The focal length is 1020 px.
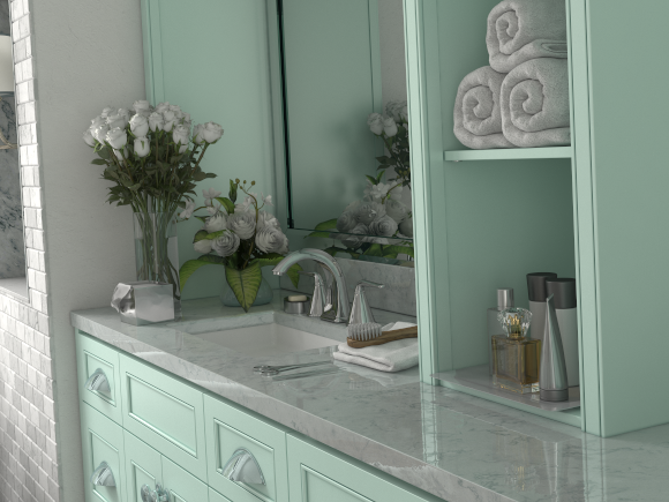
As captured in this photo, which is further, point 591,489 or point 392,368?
point 392,368

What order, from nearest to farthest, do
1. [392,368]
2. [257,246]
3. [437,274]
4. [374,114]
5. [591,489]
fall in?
1. [591,489]
2. [437,274]
3. [392,368]
4. [374,114]
5. [257,246]

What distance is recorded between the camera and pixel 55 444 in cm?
321

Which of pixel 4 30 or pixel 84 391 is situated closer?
pixel 84 391

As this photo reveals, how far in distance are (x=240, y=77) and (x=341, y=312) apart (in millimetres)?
1014

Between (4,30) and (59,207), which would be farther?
(4,30)

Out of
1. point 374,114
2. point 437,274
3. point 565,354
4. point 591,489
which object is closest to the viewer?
point 591,489

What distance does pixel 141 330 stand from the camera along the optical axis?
2784mm

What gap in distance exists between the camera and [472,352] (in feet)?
6.70

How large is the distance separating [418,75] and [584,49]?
0.44 meters

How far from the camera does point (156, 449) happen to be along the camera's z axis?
260 cm

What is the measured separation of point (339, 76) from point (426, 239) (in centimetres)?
119

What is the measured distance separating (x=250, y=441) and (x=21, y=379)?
173 centimetres

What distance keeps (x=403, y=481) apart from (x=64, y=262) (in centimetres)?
184

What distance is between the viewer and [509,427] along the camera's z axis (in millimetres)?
1695

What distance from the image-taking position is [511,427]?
1.69 metres

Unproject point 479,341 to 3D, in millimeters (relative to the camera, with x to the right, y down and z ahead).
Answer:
(287, 178, 2050)

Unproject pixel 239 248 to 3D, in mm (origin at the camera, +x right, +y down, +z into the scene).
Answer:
(-291, -7, 3119)

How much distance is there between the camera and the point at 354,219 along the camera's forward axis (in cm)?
305

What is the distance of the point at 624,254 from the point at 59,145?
2.04m

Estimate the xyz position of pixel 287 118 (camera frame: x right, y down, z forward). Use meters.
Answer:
(-0.16, -0.44, 3.37)

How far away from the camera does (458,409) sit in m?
1.82

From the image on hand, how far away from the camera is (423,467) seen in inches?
60.5
